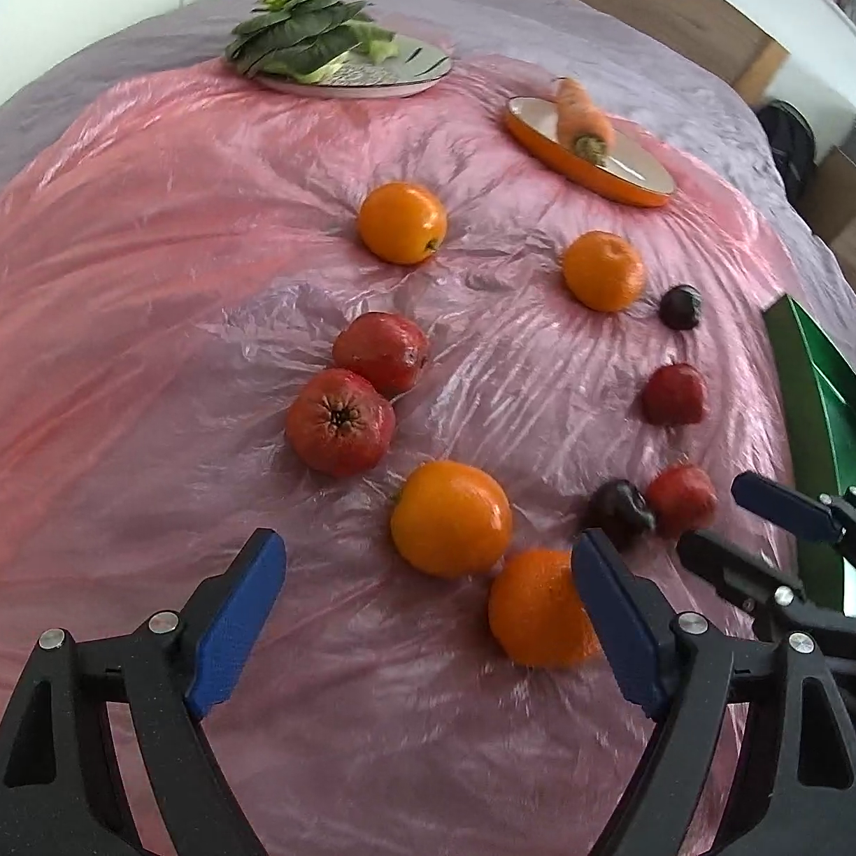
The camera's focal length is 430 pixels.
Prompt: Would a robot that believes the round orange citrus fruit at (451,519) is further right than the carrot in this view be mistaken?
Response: yes

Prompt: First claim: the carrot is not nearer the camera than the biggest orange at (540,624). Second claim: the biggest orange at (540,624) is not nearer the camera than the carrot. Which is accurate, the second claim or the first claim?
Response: the first claim

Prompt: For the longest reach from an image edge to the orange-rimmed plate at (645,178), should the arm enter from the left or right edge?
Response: left

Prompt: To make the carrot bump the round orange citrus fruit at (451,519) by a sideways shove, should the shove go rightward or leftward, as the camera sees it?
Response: leftward

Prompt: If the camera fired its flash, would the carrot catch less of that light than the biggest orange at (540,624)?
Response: yes

